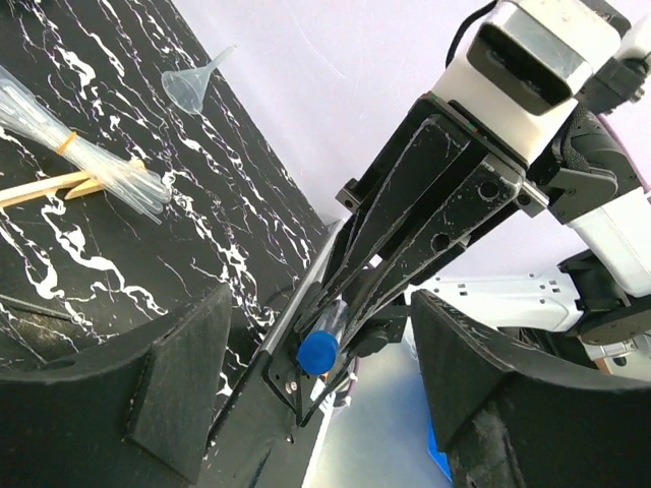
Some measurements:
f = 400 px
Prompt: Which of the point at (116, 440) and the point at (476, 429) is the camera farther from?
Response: The point at (476, 429).

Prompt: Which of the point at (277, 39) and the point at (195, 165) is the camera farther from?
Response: The point at (277, 39).

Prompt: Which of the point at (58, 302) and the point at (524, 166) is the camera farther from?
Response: The point at (58, 302).

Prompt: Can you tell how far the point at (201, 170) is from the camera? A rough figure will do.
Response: 0.49 m.

